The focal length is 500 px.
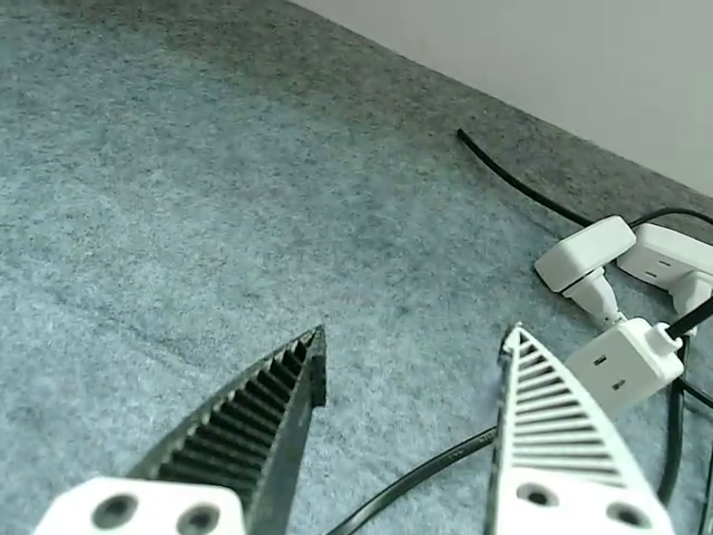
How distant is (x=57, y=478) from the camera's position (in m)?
0.174

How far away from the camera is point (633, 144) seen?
1.245 feet

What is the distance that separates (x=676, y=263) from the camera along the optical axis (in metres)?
0.288

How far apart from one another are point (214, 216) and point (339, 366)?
102 mm

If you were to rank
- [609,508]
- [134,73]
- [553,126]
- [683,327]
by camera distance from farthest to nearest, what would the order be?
[553,126] → [134,73] → [683,327] → [609,508]

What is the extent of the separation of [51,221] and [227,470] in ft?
0.659

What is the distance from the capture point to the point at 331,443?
203 millimetres

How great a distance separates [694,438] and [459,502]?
0.134 m

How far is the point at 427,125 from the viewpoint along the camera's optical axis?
352 mm

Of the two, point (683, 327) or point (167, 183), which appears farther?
point (167, 183)

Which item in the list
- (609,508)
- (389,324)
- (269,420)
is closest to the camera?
(609,508)

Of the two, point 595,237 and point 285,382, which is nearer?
point 285,382

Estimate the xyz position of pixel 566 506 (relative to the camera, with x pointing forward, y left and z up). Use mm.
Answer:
(74, -31, -35)

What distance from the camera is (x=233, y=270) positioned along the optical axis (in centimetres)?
24.2

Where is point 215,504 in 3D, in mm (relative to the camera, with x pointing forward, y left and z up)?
(70, 20, -33)

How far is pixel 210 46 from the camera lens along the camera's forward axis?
0.347m

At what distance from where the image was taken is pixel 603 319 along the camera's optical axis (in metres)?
0.270

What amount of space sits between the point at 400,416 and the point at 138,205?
163mm

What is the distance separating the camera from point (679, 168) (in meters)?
0.379

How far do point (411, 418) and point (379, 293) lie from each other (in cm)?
6.5

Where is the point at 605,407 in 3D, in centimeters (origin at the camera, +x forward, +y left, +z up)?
(21.6, -10.6, -5.9)

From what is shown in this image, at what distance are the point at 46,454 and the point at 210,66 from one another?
0.253m

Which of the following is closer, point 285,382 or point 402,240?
point 285,382
